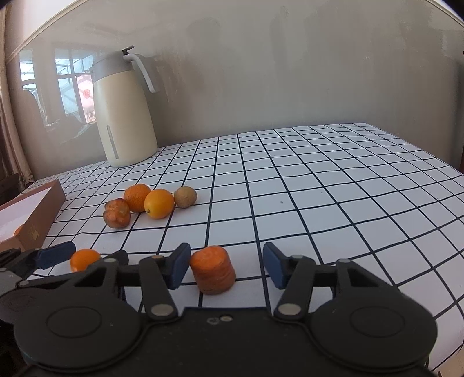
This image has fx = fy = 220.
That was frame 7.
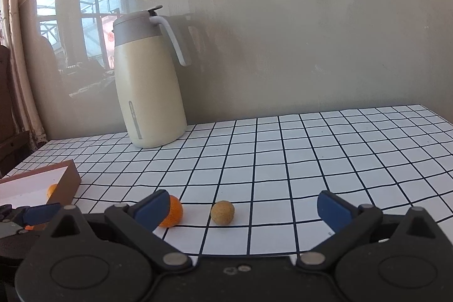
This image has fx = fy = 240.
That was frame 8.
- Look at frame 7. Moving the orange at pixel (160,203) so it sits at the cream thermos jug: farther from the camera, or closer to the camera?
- farther
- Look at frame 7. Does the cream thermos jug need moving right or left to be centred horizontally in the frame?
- right
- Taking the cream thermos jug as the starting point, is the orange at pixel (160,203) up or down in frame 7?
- down
